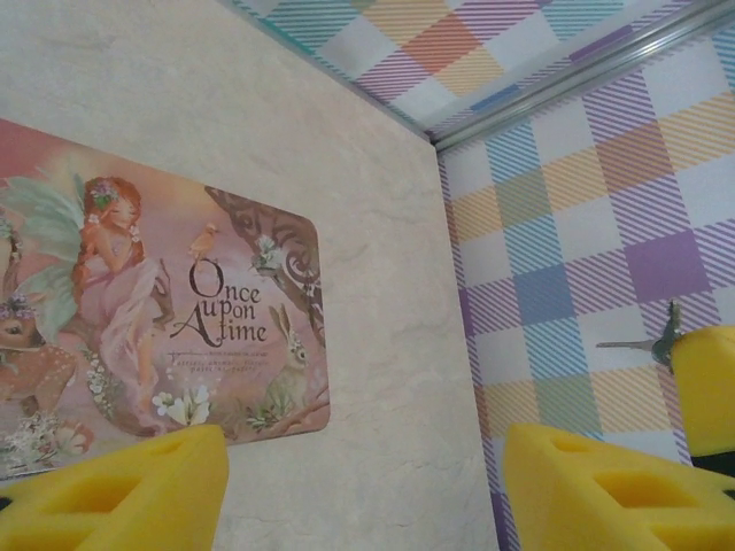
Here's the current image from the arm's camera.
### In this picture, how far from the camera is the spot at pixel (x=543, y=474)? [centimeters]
It's about 7.5 cm away.

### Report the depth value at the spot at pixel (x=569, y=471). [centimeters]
Approximately 6.9 cm.

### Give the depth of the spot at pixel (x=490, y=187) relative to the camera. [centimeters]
Close to 83.1 cm.

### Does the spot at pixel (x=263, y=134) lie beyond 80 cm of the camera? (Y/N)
N

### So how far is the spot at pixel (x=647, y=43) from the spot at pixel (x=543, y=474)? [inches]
About 31.9 in.

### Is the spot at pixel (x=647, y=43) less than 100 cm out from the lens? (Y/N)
Y

